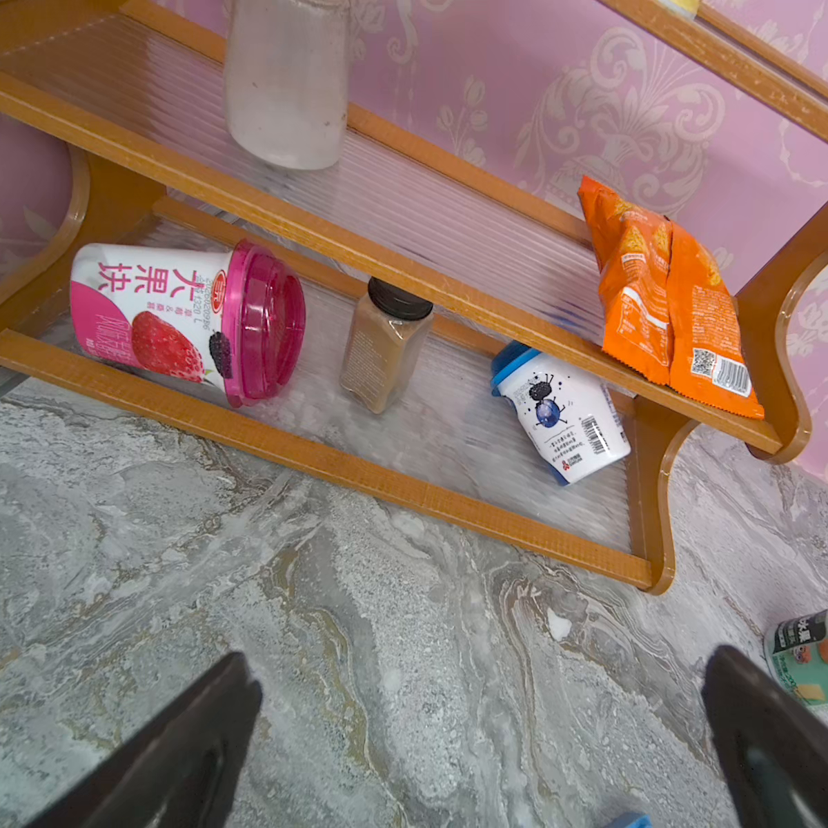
Query: what's the forward distance to the rack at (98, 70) from the fingertips along the gripper's pointing direction
[1] 24 cm
[2] 6 cm
[3] 3 cm
[4] 12 cm
Result: 1
Query: My fingers vs the orange snack packet at (632, 234): how far apart, left to right?
[1] 9 cm to the right
[2] 9 cm to the left
Result: 1
Query: How far laterally do the gripper fingers have to travel to be aligned with the rack?
[1] 21 cm to the left
[2] 21 cm to the right
Result: 1
Query: Does the TCP fall short of the orange snack packet at (632, 234) after 14 cm along its heading?
[1] No
[2] Yes
Result: 2
